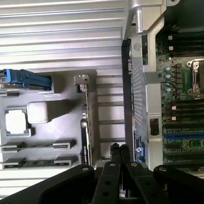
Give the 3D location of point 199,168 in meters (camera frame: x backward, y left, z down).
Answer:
(-0.335, -0.201, 0.137)

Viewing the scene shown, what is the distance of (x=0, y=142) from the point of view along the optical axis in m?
0.377

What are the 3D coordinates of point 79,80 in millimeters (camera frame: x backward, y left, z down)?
(-239, 31, -30)

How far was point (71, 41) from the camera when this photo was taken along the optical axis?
36.8 centimetres

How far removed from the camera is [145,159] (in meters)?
0.208

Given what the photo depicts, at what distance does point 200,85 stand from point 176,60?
0.070 meters

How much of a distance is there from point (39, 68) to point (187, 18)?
12.01 inches

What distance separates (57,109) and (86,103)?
4.9cm

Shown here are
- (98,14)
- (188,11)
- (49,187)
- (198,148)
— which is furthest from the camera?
(98,14)

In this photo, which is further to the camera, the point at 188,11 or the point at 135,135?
the point at 135,135

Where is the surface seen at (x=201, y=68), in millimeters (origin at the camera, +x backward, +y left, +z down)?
(-330, -202, -67)

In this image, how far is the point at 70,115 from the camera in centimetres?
35.7

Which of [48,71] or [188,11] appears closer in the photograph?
[188,11]

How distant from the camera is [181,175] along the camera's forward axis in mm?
93

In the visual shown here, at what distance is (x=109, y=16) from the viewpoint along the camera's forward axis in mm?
361

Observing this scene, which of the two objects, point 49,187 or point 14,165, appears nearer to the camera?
point 49,187

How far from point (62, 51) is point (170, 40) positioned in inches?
8.87

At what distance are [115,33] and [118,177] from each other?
330 millimetres

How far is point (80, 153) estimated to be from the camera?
350 millimetres

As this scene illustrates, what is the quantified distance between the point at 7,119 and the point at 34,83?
148 mm

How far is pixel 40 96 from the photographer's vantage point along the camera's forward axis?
0.360m

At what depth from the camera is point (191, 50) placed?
330 millimetres

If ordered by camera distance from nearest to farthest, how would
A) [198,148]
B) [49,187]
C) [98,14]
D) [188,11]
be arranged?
[49,187], [188,11], [198,148], [98,14]
